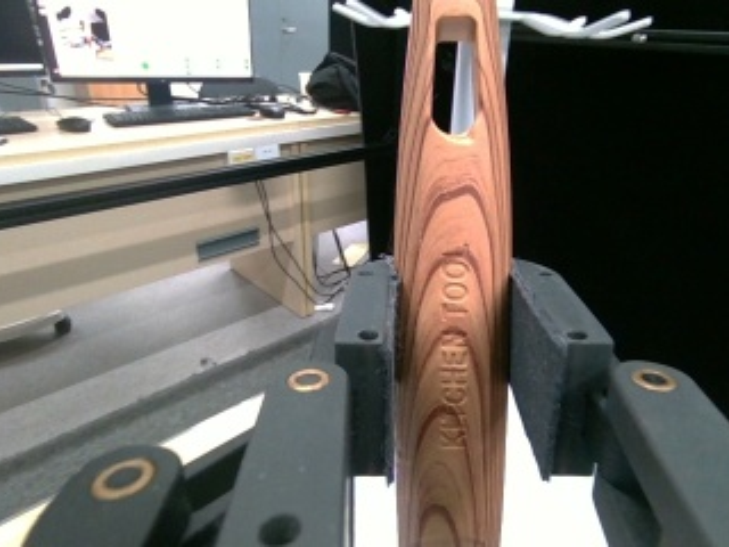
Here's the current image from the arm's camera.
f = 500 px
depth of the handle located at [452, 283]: 9.4 centimeters
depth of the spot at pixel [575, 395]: 7.5 centimeters
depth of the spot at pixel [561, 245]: 127.2 centimeters
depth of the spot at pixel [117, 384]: 165.2 centimeters
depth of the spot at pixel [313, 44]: 441.4 centimeters
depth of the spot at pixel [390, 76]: 137.8 centimeters
